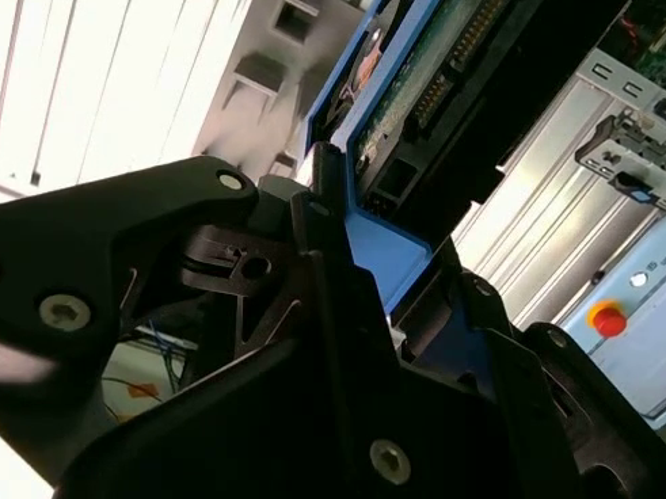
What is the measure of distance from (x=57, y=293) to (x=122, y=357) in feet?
5.249

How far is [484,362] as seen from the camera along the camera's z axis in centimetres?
9.9

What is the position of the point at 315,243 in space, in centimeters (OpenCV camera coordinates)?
(-0.3, -0.1, 10.4)

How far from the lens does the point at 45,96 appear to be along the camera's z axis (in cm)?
46.6

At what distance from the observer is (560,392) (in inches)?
4.47

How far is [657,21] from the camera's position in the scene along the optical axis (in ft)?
1.176

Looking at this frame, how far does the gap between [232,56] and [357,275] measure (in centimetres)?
38.7

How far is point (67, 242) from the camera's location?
7.8 cm

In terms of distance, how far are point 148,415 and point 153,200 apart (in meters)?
0.041

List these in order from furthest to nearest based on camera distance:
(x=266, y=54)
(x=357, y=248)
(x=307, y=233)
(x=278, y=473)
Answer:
1. (x=266, y=54)
2. (x=357, y=248)
3. (x=307, y=233)
4. (x=278, y=473)

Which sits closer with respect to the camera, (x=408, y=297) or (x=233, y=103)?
(x=408, y=297)

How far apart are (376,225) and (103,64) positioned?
1.345ft

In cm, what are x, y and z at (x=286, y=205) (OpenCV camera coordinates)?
(-1.0, -1.0, 12.0)

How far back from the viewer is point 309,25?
16.13 inches

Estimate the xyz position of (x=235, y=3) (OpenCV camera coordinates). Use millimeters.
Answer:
(-78, -197, 425)

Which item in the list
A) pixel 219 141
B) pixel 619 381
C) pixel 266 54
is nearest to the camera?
pixel 266 54

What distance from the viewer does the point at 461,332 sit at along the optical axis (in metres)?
0.114

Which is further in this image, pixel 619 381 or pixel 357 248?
pixel 619 381

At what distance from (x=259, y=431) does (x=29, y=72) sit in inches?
19.37

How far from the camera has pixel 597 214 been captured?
53.1 cm

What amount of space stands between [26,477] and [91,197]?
0.143 ft

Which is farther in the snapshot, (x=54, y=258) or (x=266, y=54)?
(x=266, y=54)

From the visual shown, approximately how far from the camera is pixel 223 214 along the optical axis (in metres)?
0.104
